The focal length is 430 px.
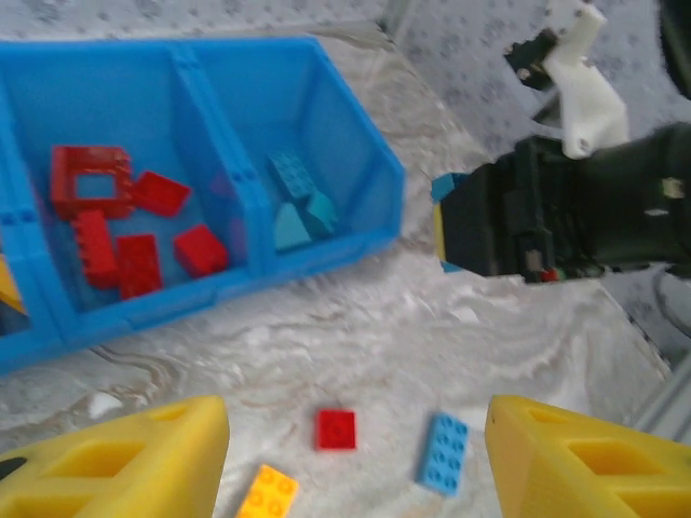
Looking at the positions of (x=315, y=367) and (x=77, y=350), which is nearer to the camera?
(x=77, y=350)

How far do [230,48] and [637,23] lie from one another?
18.96 inches

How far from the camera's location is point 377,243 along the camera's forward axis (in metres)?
0.431

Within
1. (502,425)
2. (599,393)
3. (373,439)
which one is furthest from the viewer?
(599,393)

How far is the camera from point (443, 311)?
47.5 centimetres

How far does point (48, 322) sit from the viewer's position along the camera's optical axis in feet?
0.919

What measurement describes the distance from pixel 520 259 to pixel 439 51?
0.661m

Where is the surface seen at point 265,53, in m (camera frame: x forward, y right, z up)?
(0.443, -0.090, 0.217)

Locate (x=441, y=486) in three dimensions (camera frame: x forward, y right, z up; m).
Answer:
(0.359, 0.077, -0.194)

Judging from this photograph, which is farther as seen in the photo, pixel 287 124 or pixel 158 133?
pixel 287 124

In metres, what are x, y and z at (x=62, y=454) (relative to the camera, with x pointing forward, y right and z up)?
(0.065, -0.045, -0.030)

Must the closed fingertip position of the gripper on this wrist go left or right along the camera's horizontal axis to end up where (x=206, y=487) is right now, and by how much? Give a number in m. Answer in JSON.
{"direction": "left", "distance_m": 0.030}

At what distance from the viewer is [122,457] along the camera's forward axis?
0.232 feet

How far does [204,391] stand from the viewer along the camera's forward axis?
13.97 inches

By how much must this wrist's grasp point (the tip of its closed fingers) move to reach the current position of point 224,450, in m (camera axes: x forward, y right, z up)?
(0.000, -0.029, -0.007)

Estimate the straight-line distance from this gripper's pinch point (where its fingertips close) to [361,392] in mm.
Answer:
318

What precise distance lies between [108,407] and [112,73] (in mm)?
291

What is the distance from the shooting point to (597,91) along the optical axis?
211 millimetres

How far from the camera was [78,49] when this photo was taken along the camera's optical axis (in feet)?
1.156

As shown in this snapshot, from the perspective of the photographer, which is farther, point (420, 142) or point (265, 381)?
point (420, 142)

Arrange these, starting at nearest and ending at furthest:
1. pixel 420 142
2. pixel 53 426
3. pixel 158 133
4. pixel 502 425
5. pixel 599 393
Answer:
pixel 502 425, pixel 53 426, pixel 158 133, pixel 599 393, pixel 420 142

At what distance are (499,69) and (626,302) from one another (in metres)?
0.411

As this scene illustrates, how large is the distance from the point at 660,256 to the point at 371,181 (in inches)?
11.72

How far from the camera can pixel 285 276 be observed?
15.35 inches

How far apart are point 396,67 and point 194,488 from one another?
28.50 inches

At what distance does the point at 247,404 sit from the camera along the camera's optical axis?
1.183 ft

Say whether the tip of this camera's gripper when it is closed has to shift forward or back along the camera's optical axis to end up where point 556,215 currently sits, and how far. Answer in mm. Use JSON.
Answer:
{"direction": "forward", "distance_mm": 99}
